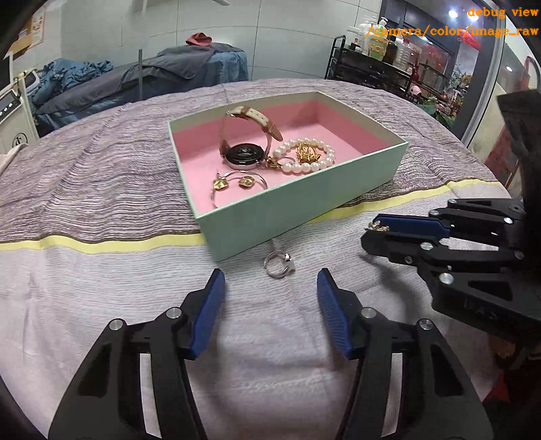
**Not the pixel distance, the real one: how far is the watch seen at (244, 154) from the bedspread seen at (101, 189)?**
16.6 cm.

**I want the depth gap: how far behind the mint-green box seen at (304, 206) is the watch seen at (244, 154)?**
6.1 cm.

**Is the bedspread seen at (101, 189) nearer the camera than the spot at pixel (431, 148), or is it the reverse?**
The bedspread seen at (101, 189).

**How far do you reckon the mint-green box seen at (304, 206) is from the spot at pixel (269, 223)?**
2.8 cm.

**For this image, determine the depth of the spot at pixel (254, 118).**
16.8 cm.

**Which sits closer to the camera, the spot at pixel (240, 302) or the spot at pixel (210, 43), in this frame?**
The spot at pixel (240, 302).

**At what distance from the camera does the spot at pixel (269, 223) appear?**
13.4 cm.

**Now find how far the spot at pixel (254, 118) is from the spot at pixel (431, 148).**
31.1 cm.

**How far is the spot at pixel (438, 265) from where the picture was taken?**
7.8 cm.

